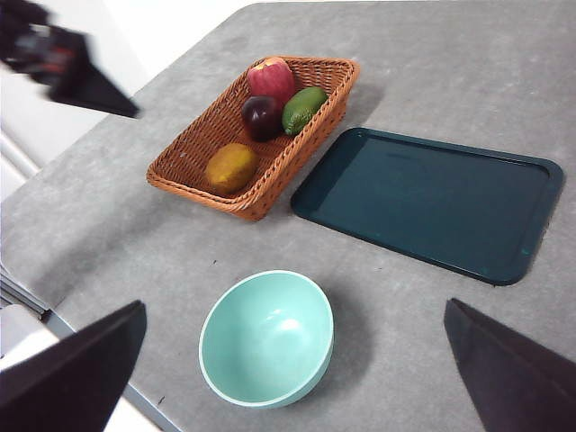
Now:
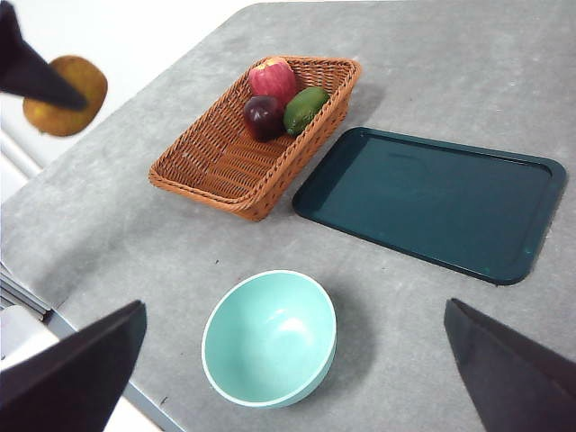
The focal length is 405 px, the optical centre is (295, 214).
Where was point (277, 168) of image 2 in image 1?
[275, 168]
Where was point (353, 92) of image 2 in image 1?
[351, 92]
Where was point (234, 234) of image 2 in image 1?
[232, 234]
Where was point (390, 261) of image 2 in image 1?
[387, 261]
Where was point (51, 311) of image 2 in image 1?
[49, 311]
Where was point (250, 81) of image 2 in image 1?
[249, 81]
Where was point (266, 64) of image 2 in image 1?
[265, 64]
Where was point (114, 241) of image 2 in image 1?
[112, 241]
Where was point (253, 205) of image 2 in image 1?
[251, 205]
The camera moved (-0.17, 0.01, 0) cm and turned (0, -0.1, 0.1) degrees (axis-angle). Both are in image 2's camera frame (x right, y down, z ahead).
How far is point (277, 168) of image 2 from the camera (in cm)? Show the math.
Match in image 1: (275, 168)
Lens distortion: small
Corrected for the turn = (275, 168) rotated by (0, 0.1, -0.1) degrees = (276, 168)
Parallax in x = 276 − 277 = -1 px, too small to triangulate
Depth by eye ≈ 46.7 cm
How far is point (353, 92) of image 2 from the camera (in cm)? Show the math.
Match in image 1: (351, 92)
Lens distortion: small
Corrected for the turn = (351, 92) rotated by (0, 0.1, -0.1) degrees = (352, 92)
Parallax in x = 352 − 353 = -1 px, too small to triangulate
Depth by eye ≈ 62.7 cm
